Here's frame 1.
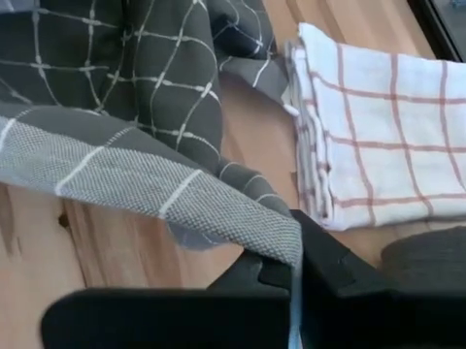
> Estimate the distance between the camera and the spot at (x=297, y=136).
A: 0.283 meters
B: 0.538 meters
A
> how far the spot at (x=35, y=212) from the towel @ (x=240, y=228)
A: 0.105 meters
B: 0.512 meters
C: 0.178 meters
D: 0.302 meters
C
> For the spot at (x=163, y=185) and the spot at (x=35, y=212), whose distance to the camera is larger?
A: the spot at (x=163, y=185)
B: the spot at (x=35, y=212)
B
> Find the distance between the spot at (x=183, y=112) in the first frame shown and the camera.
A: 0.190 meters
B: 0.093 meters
A
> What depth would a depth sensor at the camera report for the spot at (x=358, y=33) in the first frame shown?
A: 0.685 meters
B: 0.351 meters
B
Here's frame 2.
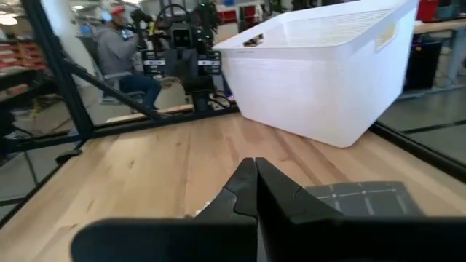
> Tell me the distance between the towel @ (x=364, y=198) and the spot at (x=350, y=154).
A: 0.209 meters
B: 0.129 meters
A
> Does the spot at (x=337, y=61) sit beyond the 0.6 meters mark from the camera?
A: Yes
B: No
B
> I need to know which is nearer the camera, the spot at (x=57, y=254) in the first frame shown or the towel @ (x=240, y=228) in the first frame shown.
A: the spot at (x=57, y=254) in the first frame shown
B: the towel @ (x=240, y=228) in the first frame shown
B
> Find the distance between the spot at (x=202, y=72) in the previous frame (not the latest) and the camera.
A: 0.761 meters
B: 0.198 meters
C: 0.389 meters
B
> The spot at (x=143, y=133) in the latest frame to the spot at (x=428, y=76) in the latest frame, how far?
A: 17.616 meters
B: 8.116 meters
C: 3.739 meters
C
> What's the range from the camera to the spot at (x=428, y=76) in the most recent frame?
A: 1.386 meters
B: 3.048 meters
B
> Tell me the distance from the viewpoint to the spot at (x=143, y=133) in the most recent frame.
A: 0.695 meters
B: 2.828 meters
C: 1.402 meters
A
